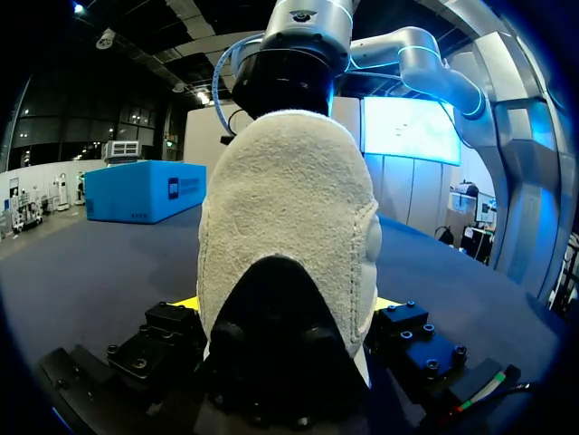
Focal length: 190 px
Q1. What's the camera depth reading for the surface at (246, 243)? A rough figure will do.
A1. Depth: 59 mm.

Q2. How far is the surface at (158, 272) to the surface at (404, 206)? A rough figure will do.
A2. Roughly 2586 mm in a straight line.

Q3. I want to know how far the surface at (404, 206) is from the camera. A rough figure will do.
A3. Estimated at 2142 mm.

